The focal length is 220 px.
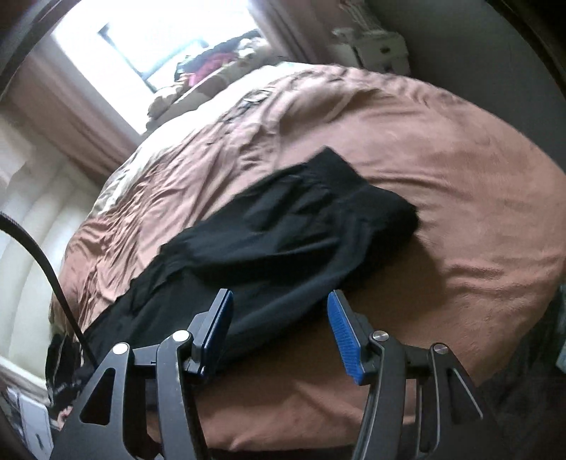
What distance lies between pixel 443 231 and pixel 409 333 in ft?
0.34

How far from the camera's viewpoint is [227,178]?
1.377 feet

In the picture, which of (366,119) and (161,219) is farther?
(161,219)

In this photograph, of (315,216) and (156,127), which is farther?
(156,127)

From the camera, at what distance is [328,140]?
13.54 inches

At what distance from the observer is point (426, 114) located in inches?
10.75

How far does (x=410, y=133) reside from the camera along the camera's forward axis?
0.875ft

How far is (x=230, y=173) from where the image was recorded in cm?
42.3

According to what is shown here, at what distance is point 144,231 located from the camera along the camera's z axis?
1.651 ft

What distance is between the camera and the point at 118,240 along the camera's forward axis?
590mm

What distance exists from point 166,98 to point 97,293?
1238mm

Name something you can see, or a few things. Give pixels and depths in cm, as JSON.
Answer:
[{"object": "bed", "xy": [460, 198], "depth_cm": 18.2}]

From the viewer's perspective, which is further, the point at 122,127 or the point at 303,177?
the point at 122,127

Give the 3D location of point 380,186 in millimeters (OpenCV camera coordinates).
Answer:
(123, -63, 247)

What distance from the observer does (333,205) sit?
22.6 cm

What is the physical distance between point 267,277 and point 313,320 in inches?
2.45

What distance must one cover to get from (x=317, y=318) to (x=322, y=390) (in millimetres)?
69

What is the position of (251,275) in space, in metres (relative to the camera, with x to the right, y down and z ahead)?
(-0.028, 0.037, 0.229)
